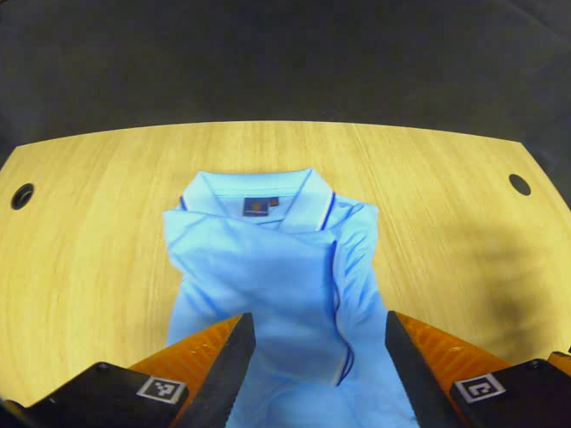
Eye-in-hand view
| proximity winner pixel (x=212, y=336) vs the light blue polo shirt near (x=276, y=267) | pixel (x=212, y=336) |
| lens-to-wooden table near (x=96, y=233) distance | 293mm |
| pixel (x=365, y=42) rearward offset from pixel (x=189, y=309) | 46mm |
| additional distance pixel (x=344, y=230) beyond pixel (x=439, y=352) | 197mm |
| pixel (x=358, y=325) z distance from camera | 232mm |
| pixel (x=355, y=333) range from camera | 226mm |
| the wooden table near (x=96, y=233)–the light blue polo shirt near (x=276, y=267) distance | 238mm |
